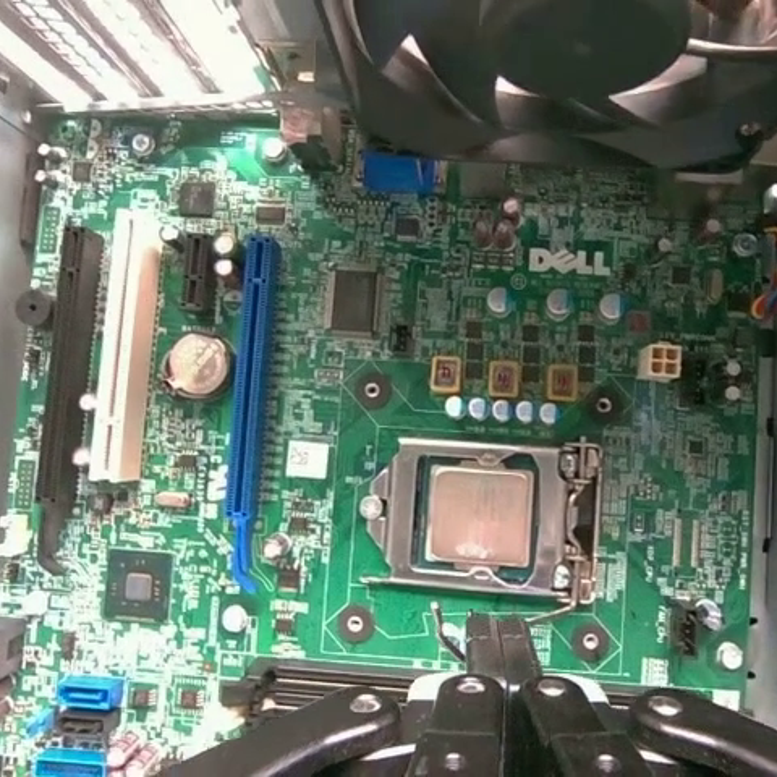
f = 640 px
[request] In a horizontally mirrored copy of this shot, the black fan at 674,52 sits on which side of the small square silver-topped cpu at 479,505, left or right?
[reply] left
[request] Which is nearer the right edge of the frame, the black fan at 674,52 or the small square silver-topped cpu at 479,505?
[reply] the black fan
[request] Pushing a blind up over this picture from the bottom, which disappears first: the small square silver-topped cpu at 479,505 or the black fan at 674,52?
[reply] the small square silver-topped cpu
